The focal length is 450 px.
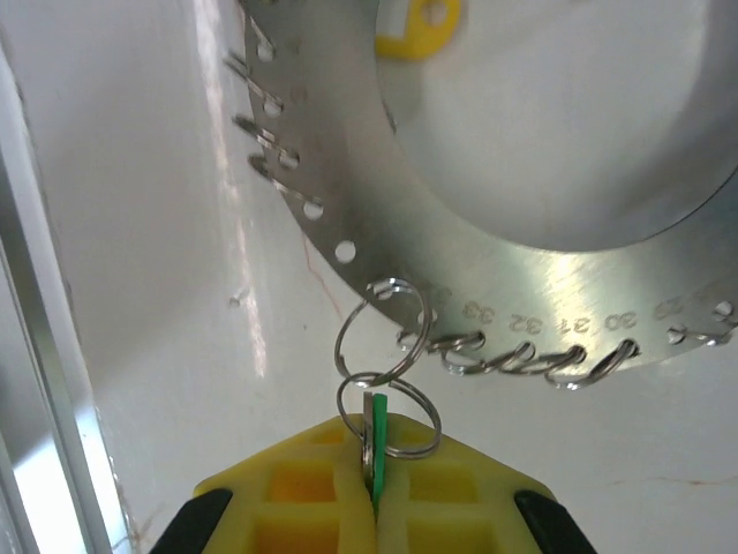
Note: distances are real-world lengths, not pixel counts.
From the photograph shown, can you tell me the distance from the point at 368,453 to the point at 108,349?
0.112 metres

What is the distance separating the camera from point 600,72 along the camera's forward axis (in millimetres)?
111

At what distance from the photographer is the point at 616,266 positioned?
0.367 ft

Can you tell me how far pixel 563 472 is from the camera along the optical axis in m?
0.144

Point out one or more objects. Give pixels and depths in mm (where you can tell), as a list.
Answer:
- green-tagged key (379, 454): 71 mm
- keyring (566, 359)

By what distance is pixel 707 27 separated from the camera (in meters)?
0.107

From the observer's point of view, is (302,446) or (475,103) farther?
(475,103)

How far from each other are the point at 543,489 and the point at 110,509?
166mm

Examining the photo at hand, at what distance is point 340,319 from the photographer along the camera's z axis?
136mm

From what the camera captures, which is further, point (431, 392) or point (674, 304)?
point (431, 392)

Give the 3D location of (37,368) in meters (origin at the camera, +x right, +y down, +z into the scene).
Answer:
(-0.110, 0.030, 0.149)

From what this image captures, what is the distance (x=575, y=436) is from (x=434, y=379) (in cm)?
4.8

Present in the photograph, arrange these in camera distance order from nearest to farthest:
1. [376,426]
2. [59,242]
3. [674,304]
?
[376,426], [674,304], [59,242]

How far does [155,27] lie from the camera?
0.117 metres

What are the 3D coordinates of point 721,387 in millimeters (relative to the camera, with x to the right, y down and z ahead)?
(104, 32, 132)

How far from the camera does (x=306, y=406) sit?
14.5 centimetres

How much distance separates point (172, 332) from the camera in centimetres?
14.2

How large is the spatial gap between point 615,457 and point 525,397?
3.6 centimetres
